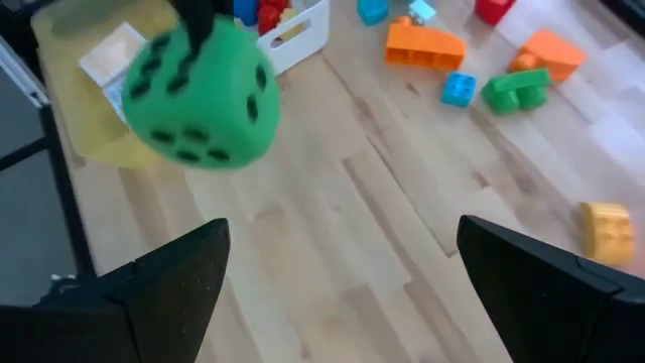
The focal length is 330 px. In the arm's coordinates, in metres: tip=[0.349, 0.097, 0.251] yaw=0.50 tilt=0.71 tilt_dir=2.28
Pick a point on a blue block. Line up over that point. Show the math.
Blue block: pixel (462, 82)
Where the gripper would land: (373, 274)
Error right in the picture ≈ 0.117 m
Error up in the picture ≈ 0.220 m
Picture right, in the arm's axes = (cos(yaw), sin(yaw)) = (cos(0.50), sin(0.50)) = (0.878, 0.479)
Picture up, in the arm's axes = (-sin(yaw), cos(yaw)) = (-0.479, 0.878)
Move = error right × picture right + error up × picture up = 0.117 × (0.878, 0.479) + 0.220 × (-0.479, 0.878) = (-0.003, 0.249) m
New position = tip + move = (0.349, 0.097) + (-0.003, 0.249) = (0.346, 0.346) m
Length of the move = √((-0.003)² + 0.249²) = 0.249 m
Lined up to begin with (within 0.02 m)? 0.249 ≥ 0.02, so no
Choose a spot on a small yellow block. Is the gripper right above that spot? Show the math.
Small yellow block: pixel (610, 235)
Where the gripper would land: (373, 274)
Error right in the picture ≈ 0.233 m
Error up in the picture ≈ 0.034 m
Picture right, in the arm's axes = (cos(yaw), sin(yaw)) = (cos(0.50), sin(0.50)) = (0.878, 0.479)
Picture up, in the arm's axes = (-sin(yaw), cos(yaw)) = (-0.479, 0.878)
Move = error right × picture right + error up × picture up = 0.233 × (0.878, 0.479) + 0.034 × (-0.479, 0.878) = (0.188, 0.141) m
New position = tip + move = (0.349, 0.097) + (0.188, 0.141) = (0.537, 0.238) m
Length of the move = √(0.188² + 0.141²) = 0.235 m
Lined up (within 0.02 m)? 0.235 ≥ 0.02, so no
